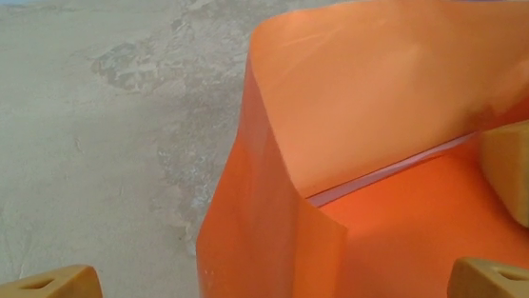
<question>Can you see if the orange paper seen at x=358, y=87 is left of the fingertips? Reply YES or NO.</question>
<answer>NO</answer>
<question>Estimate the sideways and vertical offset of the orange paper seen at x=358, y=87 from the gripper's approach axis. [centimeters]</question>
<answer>3.2 right and 3.0 up</answer>
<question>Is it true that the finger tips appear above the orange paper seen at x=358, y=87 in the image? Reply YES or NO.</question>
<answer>NO</answer>
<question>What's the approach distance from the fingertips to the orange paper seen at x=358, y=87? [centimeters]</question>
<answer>6.3</answer>
